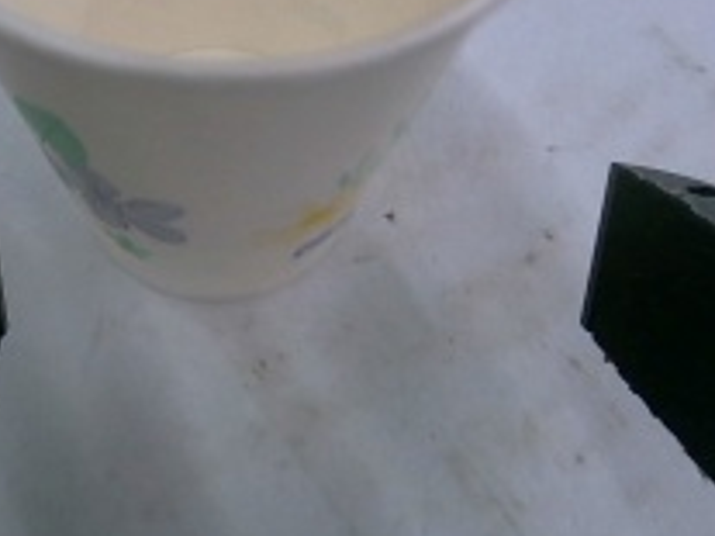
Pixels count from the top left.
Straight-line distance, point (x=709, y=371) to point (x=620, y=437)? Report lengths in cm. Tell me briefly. The distance of point (x=709, y=371) from point (x=620, y=437) is about 5.0 cm.
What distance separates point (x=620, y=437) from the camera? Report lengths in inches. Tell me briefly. The camera is separated from point (x=620, y=437) by 5.5 in.
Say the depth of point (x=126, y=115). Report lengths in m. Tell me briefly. The distance between the lens and point (x=126, y=115) is 0.064 m.
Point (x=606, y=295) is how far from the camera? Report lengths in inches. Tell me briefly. The range from the camera to point (x=606, y=295) is 4.3 in.
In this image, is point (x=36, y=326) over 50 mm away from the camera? Yes.
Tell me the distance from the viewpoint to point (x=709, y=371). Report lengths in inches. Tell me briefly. Along the camera's viewing axis, point (x=709, y=371) is 3.6 in out.
